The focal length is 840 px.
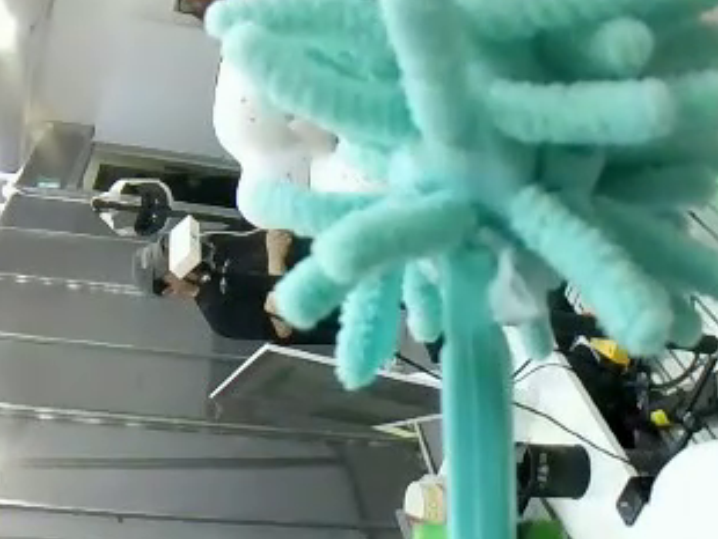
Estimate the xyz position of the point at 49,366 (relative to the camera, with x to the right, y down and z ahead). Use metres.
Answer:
(-1.621, 0.469, 4.151)

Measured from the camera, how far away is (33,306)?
14.888 ft

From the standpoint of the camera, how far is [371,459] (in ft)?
15.301

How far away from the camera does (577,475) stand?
1.114m

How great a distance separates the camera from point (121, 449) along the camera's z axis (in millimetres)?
3871

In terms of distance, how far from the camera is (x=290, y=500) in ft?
13.558

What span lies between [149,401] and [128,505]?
78.1 centimetres

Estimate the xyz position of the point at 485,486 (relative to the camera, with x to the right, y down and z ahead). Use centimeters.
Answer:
(1.7, 3.0, 11.1)

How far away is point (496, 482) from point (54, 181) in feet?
20.834

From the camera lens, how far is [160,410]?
4262 mm

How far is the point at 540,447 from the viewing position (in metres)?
1.137

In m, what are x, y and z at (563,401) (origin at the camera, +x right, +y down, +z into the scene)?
(0.304, 0.195, 1.206)

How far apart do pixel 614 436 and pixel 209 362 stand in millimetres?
3895

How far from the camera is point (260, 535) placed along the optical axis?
3.747 m

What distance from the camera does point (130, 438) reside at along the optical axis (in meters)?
3.971

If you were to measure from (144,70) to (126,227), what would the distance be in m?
4.059

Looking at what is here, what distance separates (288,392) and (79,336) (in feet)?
4.104
